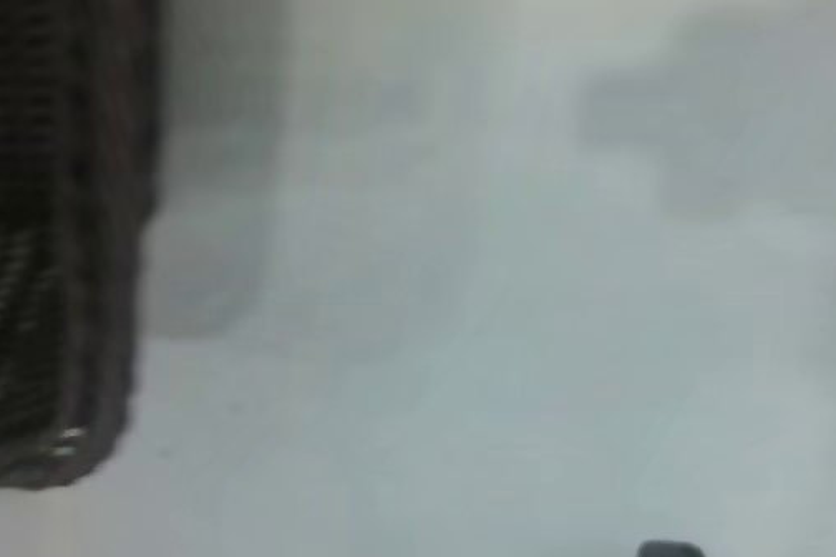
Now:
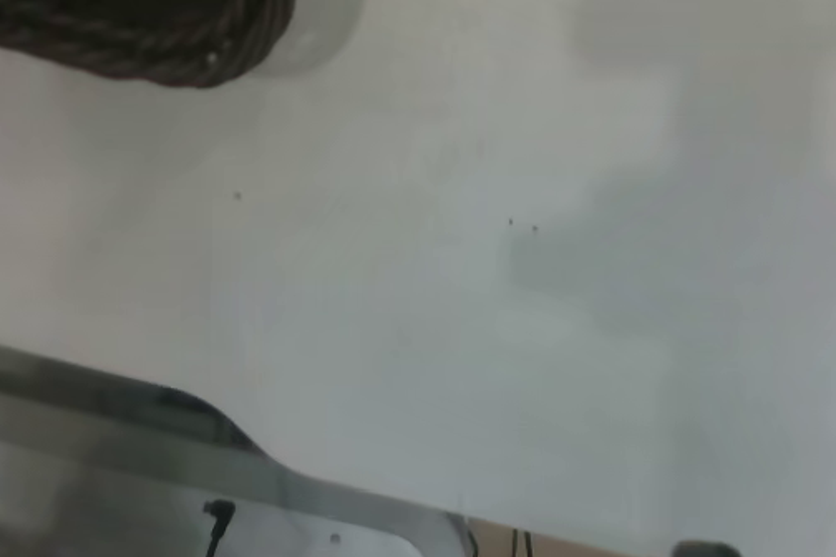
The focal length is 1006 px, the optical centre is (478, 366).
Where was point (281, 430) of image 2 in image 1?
out of view
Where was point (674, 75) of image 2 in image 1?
[612, 295]
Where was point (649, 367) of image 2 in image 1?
out of view
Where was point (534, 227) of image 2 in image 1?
[482, 454]
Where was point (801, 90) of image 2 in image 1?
[762, 298]
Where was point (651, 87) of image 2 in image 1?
[587, 308]
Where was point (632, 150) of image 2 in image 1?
[576, 373]
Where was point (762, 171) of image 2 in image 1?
[727, 384]
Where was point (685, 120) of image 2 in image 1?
[632, 339]
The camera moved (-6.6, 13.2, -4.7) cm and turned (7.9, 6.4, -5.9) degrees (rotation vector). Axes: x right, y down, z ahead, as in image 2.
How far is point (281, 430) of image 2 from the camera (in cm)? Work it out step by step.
Match in image 1: out of view, so can't triangulate
Depth by eye ≈ 42.3 cm
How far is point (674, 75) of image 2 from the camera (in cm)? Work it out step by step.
Match in image 1: (612, 295)
Lens distortion: small
Corrected for the turn = (612, 295) rotated by (-7.9, -6.4, 5.9) degrees = (498, 442)
Shift in y = 442 − 75 = 367 px
Pixels from centre = 442 − 366 = 76 px
Depth = (focal length × move down − pixels from centre × move ahead) / shift = (1006 × 13.2 − 76 × (-4.7)) / 367 = (13279.2 − (-357.2)) / 367 = 13636.4 / 367 = 37.2 cm
